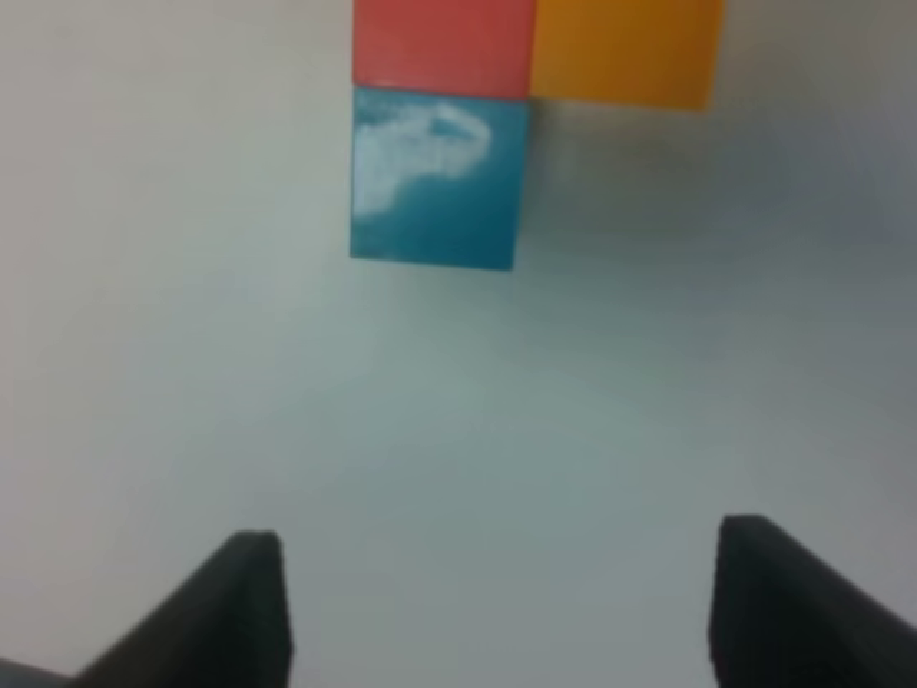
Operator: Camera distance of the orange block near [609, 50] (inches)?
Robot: Approximately 7.6 in.
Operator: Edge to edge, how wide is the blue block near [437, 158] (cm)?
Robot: Probably around 3.9 cm.
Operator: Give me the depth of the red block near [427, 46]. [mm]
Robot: 194 mm, roughly.
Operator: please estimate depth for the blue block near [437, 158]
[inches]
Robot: Roughly 7.9 in from the viewpoint.
